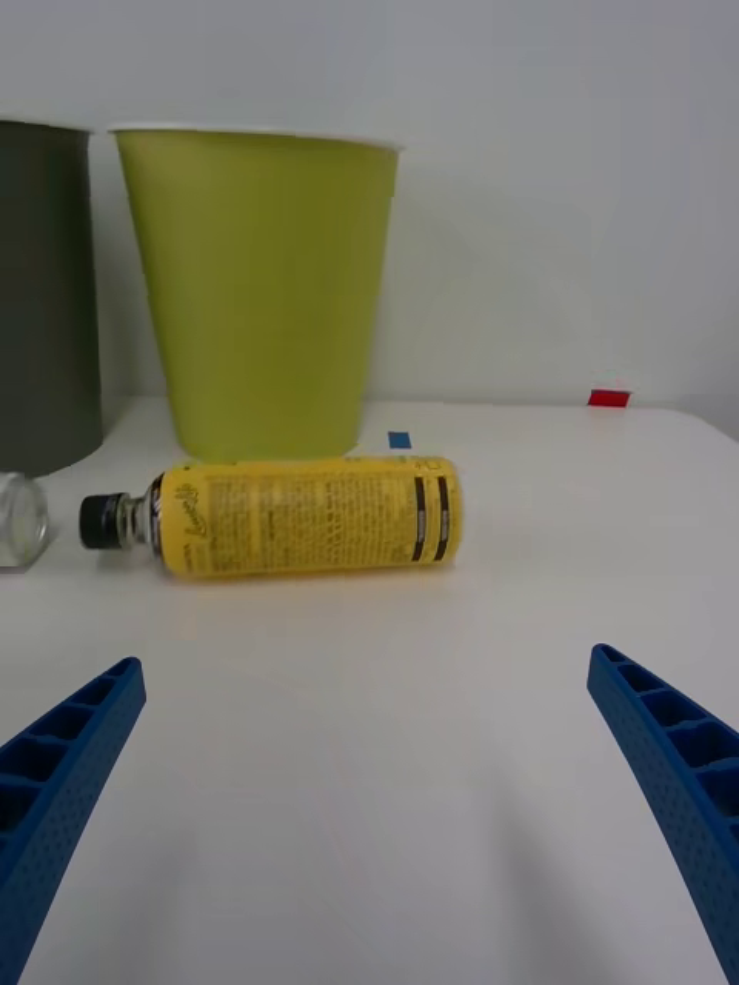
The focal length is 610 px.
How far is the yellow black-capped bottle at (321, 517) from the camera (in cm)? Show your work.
Actual size ≈ 20.4 cm
Edges: (78, 528), (460, 511)
Size in the image = √((460 - 78)² + (528 - 511)²) = 382 px
Depth = focal length · actual size / size in the image = 610 · 20.4 / 382 = 32.6 cm
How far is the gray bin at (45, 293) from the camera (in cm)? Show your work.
Actual size ≈ 22.5 cm
Edges: (52, 126), (52, 471)
Size in the image = 471 - 126 = 345 px
Depth = focal length · actual size / size in the image = 610 · 22.5 / 345 = 39.8 cm
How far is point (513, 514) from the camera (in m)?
0.429
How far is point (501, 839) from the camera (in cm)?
21.7
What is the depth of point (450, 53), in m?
0.470
